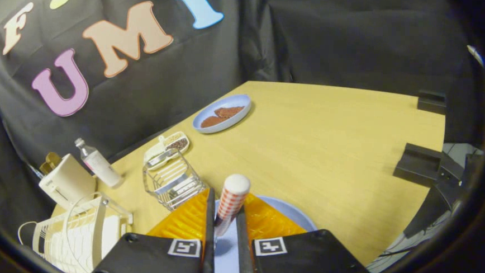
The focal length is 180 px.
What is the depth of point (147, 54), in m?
0.75
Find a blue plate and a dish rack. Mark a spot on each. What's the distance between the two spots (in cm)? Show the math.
Blue plate: at (240, 99), depth ≈ 62.1 cm
Dish rack: at (173, 183), depth ≈ 21.9 cm
Gap across the image ≈ 21.1 cm
Depth gap = 62.1 - 21.9 = 40.2 cm
Total distance = √(gap across the image² + depth gap²) = √(21.1² + 40.2²) = 45.4 cm
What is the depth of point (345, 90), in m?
0.38
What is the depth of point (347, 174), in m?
0.20
